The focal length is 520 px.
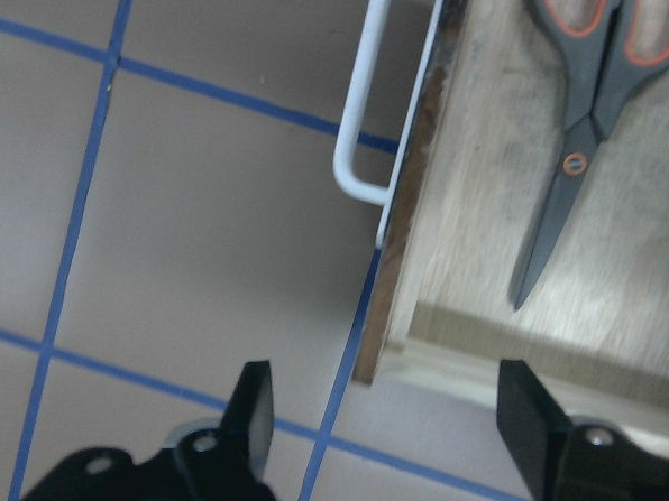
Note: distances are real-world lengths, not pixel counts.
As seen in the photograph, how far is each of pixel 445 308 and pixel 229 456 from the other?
0.229 meters

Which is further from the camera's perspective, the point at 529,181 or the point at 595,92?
the point at 529,181

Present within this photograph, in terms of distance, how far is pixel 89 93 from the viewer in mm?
410

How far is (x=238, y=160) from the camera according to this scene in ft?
1.324

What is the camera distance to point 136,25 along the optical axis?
1.332ft

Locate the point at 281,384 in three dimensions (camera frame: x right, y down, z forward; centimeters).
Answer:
(-4.2, 10.6, 40.8)

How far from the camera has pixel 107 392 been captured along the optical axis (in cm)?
41.8

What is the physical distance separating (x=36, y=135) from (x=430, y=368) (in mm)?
353

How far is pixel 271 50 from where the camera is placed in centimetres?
39.8

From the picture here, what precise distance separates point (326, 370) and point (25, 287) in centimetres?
24.9

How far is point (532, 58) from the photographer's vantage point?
289mm

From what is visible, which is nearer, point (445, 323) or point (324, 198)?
point (445, 323)

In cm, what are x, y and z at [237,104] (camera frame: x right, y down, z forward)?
(-7.5, -11.2, 40.1)

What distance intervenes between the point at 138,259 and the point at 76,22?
0.192 meters

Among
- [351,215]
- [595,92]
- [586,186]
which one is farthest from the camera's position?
[351,215]

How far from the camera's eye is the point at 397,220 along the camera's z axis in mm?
229

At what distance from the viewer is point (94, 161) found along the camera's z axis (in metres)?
0.412

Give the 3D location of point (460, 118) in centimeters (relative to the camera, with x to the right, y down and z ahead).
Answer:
(7.2, -7.6, 29.6)

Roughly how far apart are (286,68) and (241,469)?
1.153 feet

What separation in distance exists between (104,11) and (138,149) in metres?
0.111

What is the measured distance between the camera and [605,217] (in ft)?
0.961

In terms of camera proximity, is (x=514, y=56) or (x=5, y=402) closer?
(x=514, y=56)

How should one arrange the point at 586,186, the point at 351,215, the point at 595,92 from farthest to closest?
the point at 351,215
the point at 586,186
the point at 595,92
